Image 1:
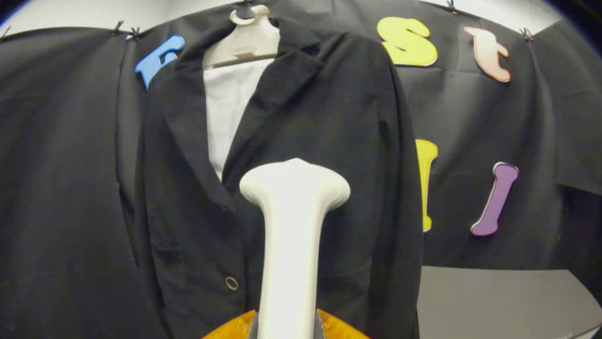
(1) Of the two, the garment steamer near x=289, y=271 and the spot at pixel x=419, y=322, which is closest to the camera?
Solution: The garment steamer near x=289, y=271.
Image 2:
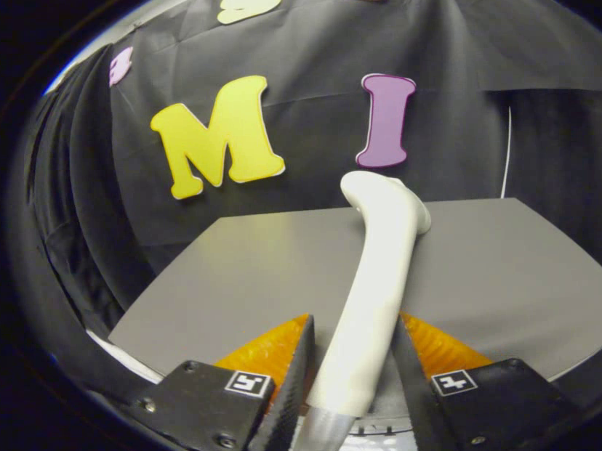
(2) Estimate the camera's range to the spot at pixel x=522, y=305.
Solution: 9.2 centimeters.
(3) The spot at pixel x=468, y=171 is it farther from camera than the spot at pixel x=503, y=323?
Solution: Yes.
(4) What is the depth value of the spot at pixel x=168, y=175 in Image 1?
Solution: 33.1 centimeters.
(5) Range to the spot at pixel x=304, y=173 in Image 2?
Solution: 57.9 centimeters.
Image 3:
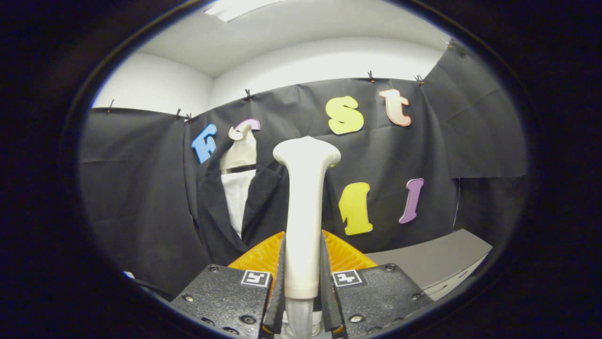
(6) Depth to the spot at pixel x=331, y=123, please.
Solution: 74.9 centimeters.
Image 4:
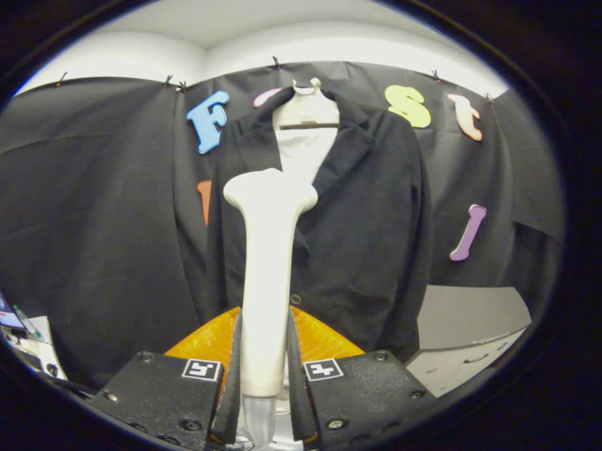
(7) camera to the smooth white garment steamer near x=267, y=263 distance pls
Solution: 13.1 centimeters.
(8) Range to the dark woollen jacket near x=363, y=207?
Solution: 30.9 centimeters.
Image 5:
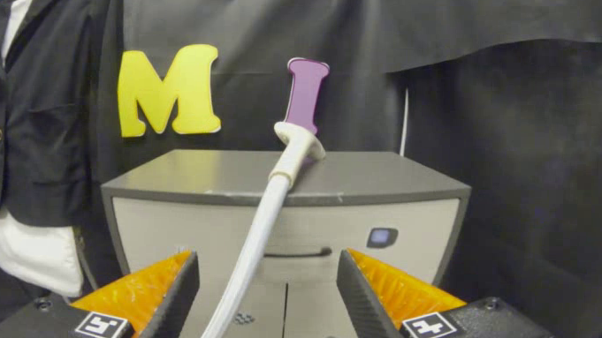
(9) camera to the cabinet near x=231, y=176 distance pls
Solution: 39.5 centimeters.
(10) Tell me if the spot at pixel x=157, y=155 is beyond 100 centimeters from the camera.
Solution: No.
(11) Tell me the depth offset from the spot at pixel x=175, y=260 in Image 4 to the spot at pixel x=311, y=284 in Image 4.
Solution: -55.1 centimeters.
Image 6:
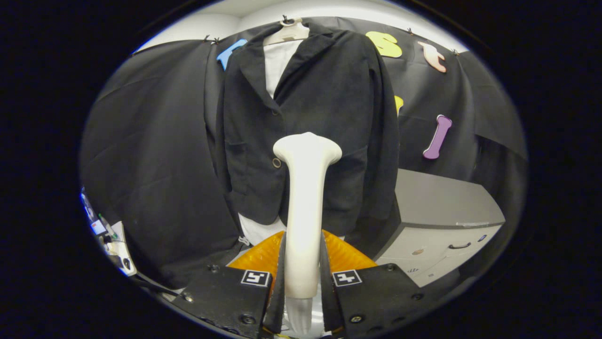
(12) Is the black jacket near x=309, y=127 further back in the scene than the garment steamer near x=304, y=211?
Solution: Yes.
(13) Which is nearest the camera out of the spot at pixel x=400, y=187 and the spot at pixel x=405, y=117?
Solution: The spot at pixel x=400, y=187.
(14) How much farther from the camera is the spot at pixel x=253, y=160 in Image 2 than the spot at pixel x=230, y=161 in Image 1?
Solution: 27.6 centimeters.
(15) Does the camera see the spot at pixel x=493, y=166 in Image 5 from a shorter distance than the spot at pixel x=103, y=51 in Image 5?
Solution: No.
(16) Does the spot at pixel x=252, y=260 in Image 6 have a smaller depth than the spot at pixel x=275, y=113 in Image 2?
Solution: Yes.
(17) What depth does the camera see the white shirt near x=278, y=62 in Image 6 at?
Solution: 24.9 centimeters.
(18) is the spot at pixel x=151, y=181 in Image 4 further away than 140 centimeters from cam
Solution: No.
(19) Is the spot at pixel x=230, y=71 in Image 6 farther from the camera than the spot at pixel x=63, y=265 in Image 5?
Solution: No.
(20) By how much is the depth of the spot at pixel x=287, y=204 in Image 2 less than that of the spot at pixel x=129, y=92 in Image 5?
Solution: 11.5 centimeters.
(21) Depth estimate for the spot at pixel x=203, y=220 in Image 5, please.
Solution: 32.6 centimeters.
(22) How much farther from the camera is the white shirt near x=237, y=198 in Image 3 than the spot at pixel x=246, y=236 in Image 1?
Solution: 4.6 centimeters.
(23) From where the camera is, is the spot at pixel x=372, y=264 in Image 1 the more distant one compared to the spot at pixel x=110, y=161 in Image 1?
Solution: No.
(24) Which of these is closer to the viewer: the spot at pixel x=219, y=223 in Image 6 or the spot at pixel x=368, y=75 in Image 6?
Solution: The spot at pixel x=368, y=75 in Image 6.
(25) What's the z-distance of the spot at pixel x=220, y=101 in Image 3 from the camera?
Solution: 123.2 centimeters.
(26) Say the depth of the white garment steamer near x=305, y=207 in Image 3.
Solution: 12.9 centimeters.
